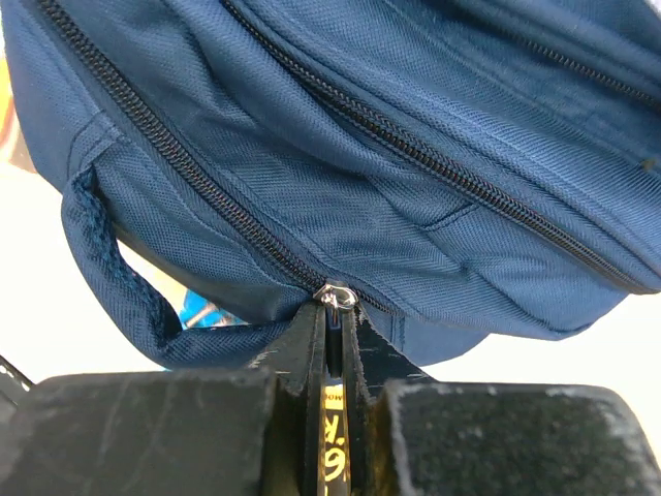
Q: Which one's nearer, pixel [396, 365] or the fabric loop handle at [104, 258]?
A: Pixel [396, 365].
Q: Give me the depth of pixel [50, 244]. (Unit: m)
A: 0.218 m.
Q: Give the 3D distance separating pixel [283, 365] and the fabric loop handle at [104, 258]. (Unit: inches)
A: 3.2 in.
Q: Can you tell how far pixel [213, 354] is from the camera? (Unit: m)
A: 0.136 m.
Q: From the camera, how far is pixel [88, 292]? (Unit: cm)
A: 22.2 cm.
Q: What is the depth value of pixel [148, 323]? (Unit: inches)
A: 5.1 in.
